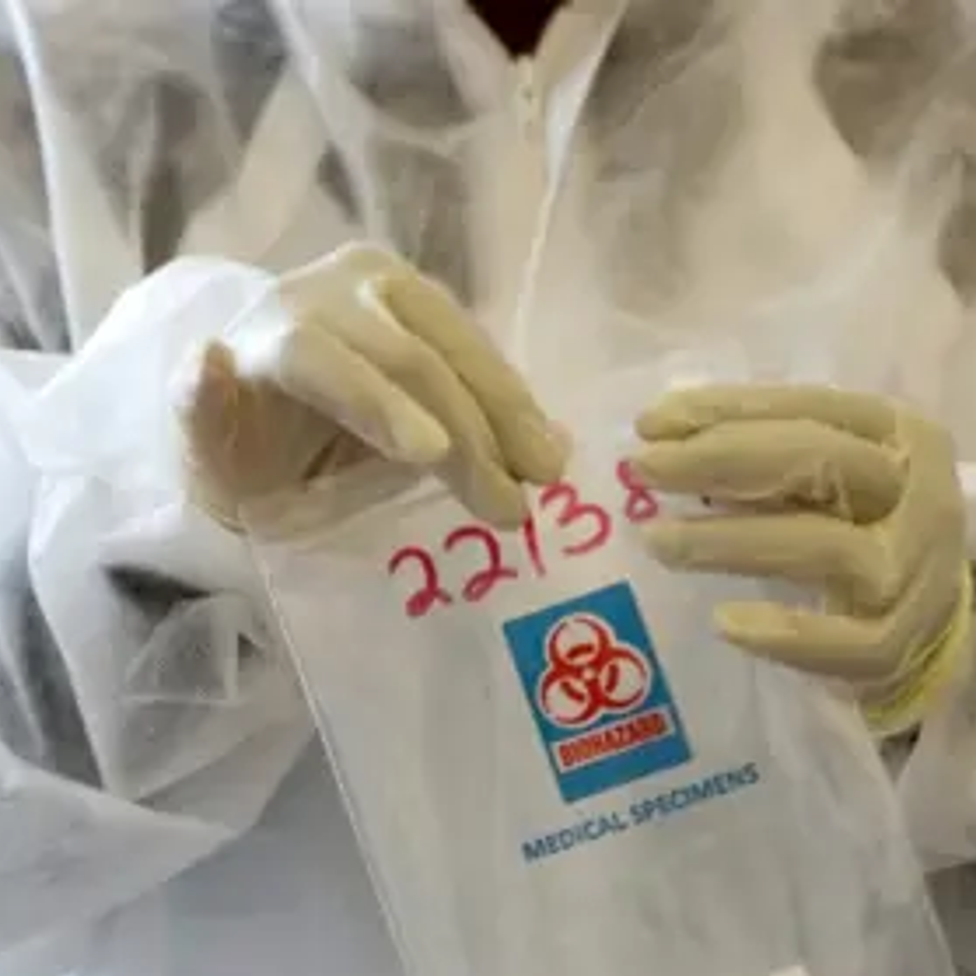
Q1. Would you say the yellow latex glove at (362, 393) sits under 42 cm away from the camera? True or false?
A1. False.

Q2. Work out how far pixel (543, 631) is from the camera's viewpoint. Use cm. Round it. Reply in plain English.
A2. It's about 108 cm away.

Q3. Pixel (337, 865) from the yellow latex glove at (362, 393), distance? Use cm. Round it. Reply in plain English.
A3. roughly 22 cm

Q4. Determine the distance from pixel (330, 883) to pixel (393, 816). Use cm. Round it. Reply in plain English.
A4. That's roughly 12 cm.

